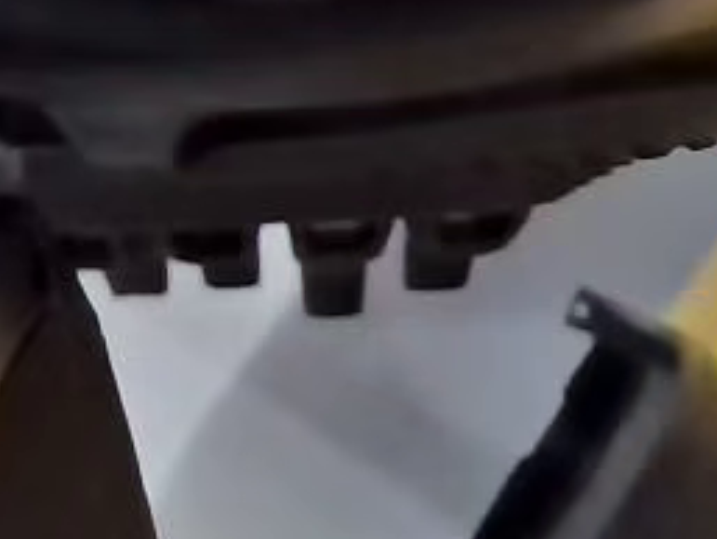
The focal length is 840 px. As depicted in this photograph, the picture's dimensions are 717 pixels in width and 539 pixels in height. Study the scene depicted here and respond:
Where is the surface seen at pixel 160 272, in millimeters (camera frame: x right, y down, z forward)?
(-22, 0, 91)

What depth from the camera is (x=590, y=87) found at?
0.073 meters

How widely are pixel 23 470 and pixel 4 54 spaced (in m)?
0.031

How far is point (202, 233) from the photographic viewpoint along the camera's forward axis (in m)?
0.088

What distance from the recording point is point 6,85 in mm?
61

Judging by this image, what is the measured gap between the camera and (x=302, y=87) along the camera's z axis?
2.62 inches

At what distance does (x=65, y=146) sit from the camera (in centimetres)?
7.0

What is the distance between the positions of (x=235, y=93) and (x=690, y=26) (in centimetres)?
3.4

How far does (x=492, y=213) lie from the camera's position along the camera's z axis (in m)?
0.087

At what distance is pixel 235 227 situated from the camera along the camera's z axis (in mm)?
83

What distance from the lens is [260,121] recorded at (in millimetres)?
72

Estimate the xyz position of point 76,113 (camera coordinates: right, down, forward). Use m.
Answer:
(-0.022, -0.013, 0.065)

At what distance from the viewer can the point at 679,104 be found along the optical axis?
77mm

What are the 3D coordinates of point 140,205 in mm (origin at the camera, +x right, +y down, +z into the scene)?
(-20, -6, 76)

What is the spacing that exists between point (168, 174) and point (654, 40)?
3.9 cm
